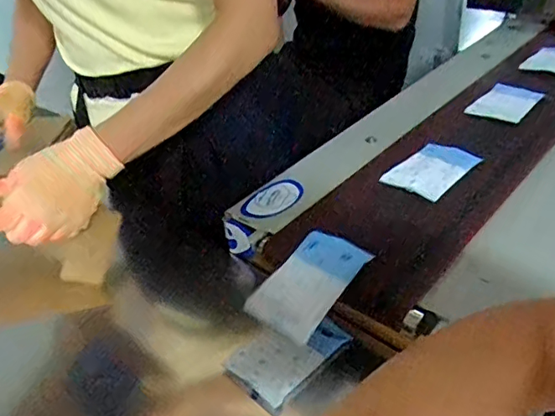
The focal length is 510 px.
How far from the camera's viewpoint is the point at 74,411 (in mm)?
773

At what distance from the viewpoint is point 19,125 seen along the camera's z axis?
71.3 centimetres

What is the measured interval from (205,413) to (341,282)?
1.680 feet

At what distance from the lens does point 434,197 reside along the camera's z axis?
0.690m

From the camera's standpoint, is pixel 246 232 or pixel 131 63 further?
pixel 246 232

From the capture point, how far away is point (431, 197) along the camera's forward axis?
2.273 ft

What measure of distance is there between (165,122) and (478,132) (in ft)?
1.874

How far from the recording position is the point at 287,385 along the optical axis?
562 mm

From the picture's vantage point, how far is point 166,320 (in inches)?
37.09

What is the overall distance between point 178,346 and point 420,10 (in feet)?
3.236

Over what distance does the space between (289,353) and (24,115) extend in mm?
509

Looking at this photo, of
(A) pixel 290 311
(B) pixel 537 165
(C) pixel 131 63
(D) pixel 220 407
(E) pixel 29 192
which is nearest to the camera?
(E) pixel 29 192

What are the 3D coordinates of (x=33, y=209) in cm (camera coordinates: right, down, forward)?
(-23.7, 0.1, 49.9)

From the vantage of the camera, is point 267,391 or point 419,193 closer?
point 267,391

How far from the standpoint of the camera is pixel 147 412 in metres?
0.795

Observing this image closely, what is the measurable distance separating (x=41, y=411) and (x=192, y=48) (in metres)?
0.571

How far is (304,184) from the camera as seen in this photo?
3.050 ft

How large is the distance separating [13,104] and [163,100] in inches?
8.90

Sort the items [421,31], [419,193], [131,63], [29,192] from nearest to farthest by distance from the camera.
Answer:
[29,192]
[131,63]
[419,193]
[421,31]

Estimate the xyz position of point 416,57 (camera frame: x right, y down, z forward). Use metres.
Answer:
(0.379, -0.411, 1.406)

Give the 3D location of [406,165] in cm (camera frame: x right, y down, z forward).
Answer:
(18.3, -6.0, 73.4)

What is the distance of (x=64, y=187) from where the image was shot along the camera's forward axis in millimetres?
511

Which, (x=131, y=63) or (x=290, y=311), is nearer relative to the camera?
(x=290, y=311)
